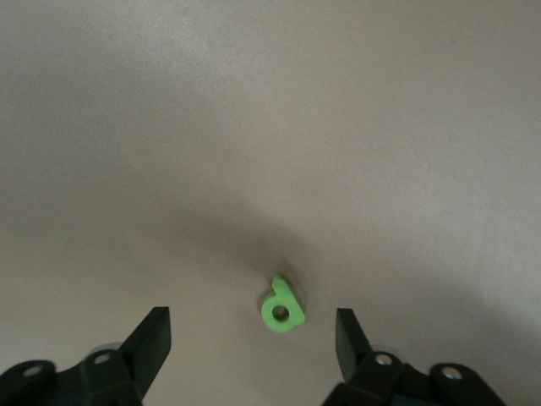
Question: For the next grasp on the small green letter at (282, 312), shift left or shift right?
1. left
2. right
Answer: 2

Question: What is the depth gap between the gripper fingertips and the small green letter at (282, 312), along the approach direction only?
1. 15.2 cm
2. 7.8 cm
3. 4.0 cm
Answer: 3

